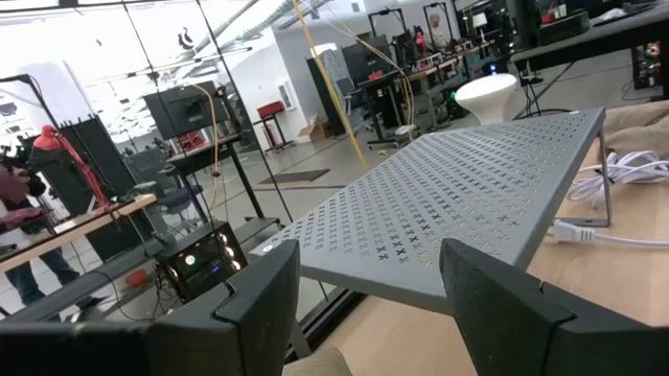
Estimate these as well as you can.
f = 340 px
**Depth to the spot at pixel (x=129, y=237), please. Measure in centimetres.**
The spot at pixel (x=129, y=237) sits about 248.1cm away.

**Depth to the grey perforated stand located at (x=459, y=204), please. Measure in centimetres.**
The grey perforated stand located at (x=459, y=204) sits about 25.3cm away.

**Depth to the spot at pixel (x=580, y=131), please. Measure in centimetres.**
The spot at pixel (x=580, y=131) sits about 30.2cm away.

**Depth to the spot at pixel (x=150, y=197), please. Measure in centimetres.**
The spot at pixel (x=150, y=197) sits about 228.5cm away.

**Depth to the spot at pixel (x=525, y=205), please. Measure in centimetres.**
The spot at pixel (x=525, y=205) sits about 21.6cm away.

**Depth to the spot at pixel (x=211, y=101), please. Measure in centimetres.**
The spot at pixel (x=211, y=101) sits about 256.5cm away.

